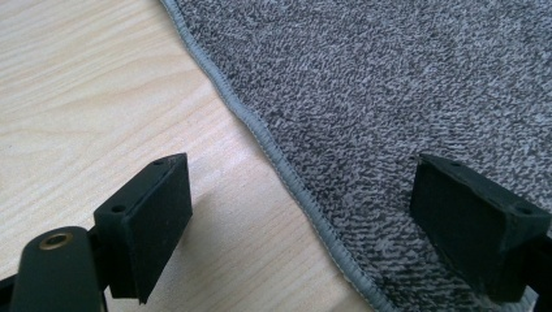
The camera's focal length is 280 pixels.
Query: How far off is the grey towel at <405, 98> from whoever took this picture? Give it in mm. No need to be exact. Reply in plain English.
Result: Maybe 112 millimetres.
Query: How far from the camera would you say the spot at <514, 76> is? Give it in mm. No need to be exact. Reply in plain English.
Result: Estimated at 118 millimetres.
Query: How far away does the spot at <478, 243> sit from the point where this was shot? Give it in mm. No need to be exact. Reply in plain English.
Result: The spot at <478, 243> sits about 67 millimetres away.
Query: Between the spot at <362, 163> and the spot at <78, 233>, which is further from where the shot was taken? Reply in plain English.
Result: It would be the spot at <362, 163>.
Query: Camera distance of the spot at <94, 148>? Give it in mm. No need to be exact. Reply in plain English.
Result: It's 118 millimetres away.
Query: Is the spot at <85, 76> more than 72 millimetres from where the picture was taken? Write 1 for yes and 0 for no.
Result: 1
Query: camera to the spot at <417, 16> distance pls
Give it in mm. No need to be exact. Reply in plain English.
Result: 144 millimetres or so.
